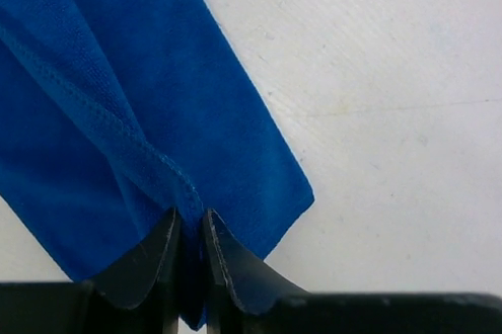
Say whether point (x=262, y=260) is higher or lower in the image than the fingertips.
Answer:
Point (x=262, y=260) is lower in the image.
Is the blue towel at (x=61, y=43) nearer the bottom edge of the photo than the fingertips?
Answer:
No.
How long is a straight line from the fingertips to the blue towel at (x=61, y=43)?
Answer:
112 mm away.
